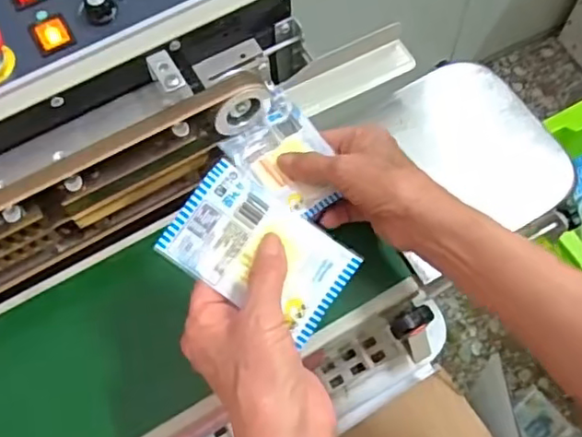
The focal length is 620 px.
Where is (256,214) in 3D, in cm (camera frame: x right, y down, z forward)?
(-2.0, -0.2, 36.2)

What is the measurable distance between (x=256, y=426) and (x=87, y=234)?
25.9 centimetres

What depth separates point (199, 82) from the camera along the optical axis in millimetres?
451

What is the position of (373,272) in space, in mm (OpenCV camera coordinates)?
(63, 41, 471)

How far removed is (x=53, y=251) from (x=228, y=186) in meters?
0.196

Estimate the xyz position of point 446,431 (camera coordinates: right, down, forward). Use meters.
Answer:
(0.140, 0.192, 0.558)

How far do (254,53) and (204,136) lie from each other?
0.073 m

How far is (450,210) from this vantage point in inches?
14.90

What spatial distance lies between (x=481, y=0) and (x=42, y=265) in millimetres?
716

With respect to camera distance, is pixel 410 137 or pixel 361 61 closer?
pixel 361 61

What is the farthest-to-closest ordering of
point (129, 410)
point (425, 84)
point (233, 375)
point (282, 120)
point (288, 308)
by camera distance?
point (129, 410) > point (425, 84) > point (282, 120) > point (288, 308) > point (233, 375)

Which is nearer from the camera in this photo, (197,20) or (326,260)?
(326,260)

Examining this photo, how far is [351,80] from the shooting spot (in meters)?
0.489

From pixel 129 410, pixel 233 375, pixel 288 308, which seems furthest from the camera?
pixel 129 410

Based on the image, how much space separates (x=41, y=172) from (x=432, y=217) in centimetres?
25.8

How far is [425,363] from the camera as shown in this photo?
601 millimetres

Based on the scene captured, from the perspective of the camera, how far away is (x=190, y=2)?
433 millimetres

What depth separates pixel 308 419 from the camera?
304mm

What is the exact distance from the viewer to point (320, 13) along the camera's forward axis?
0.772 metres

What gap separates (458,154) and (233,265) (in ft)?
0.852

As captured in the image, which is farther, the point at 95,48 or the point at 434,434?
the point at 434,434

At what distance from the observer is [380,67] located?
1.618 feet

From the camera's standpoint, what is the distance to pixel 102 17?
420 mm
